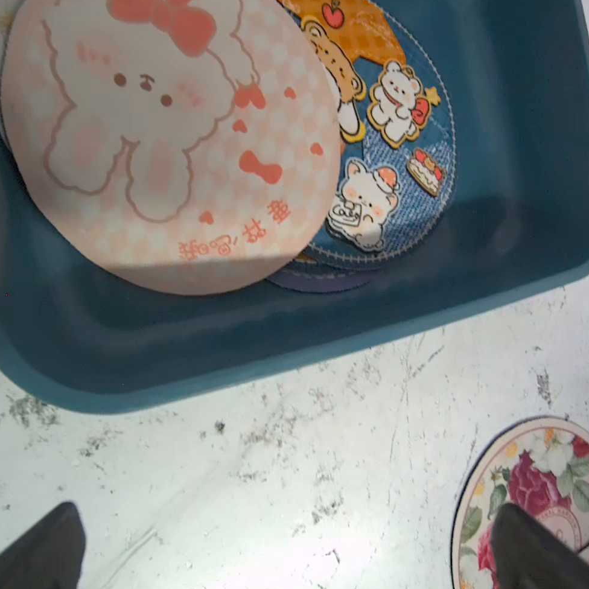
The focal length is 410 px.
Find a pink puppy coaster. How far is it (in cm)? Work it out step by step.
Position in the image: (172, 128)
Edge pixels: (47, 217), (289, 17)
Size in pixels = sqrt((289 - 47)^2 + (217 - 17)^2) = 314 px
Physical size ≈ 17.3 cm
Distance = focal length * physical size / size in pixels = 410 * 17.3 / 314 = 22.6 cm
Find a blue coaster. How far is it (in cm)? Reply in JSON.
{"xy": [397, 126], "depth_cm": 27.6}
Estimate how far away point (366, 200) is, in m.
0.266
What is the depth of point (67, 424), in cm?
21.7
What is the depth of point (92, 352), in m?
0.206
